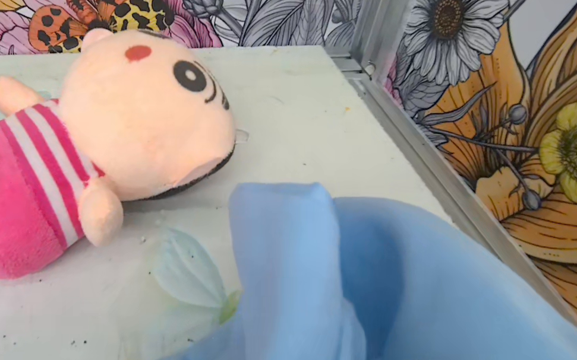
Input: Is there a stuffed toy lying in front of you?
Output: Yes, a stuffed toy is lying on the pale surface on the left.
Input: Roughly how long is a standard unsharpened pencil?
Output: About 19 centimetres
Input: What depth does the camera see the pink plush toy at (73, 168) at? (Unit: m)
Output: 0.188 meters
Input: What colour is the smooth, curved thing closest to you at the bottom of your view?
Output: It is light blue.
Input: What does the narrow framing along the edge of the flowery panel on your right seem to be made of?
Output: It seems to be made of metal, probably aluminium.
